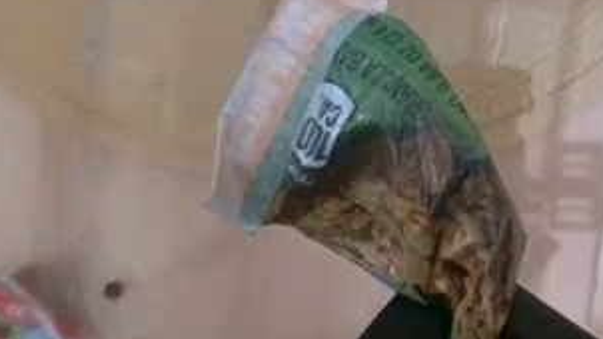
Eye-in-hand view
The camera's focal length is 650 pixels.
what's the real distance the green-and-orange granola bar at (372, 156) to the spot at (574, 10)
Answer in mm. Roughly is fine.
149 mm.
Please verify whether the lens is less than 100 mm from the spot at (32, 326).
No.
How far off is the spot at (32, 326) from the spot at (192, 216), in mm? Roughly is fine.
71 mm.
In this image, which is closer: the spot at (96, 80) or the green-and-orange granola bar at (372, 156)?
The green-and-orange granola bar at (372, 156).
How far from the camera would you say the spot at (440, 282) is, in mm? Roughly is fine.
87 mm.
